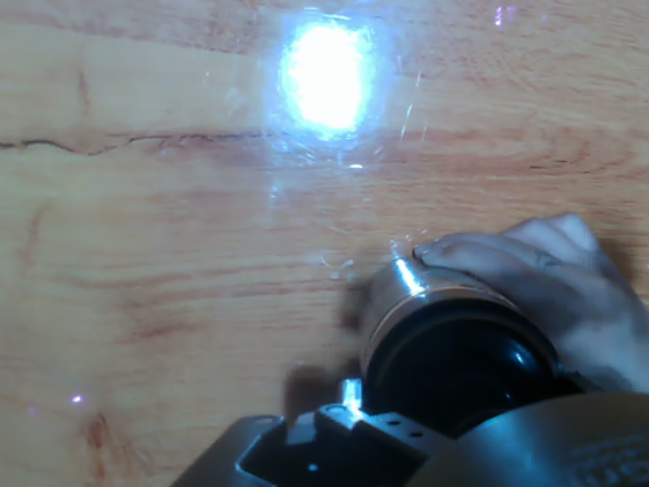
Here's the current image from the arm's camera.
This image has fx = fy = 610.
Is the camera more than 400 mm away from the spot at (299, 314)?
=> no
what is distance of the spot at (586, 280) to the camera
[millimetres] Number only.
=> 270
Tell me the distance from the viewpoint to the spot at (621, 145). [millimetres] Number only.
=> 291
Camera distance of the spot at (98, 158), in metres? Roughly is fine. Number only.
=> 0.30
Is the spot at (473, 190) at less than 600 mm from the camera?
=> yes
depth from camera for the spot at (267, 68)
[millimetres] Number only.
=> 292
